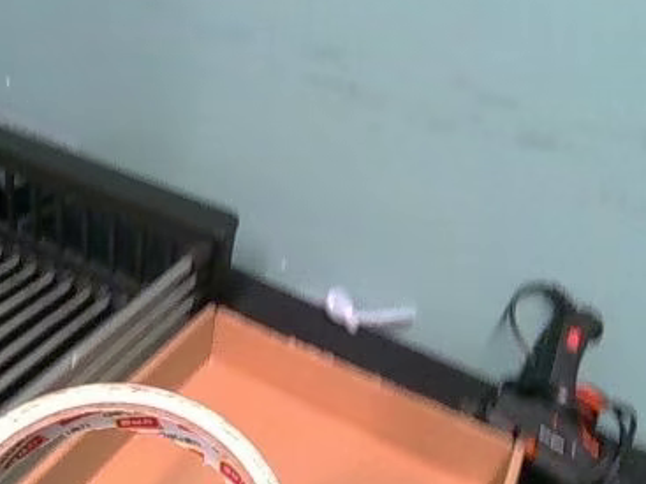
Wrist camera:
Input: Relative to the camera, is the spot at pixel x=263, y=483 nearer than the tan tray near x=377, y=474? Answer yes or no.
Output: Yes
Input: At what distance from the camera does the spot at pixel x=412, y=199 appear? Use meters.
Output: Roughly 0.470 meters.
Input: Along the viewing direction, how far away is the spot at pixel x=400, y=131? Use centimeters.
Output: Approximately 45.5 centimeters.
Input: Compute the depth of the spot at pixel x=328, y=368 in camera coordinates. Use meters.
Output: Its depth is about 0.416 meters.
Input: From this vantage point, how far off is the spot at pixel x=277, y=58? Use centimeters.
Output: Roughly 47.3 centimeters from the viewpoint.
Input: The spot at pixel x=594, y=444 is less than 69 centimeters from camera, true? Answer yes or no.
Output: Yes
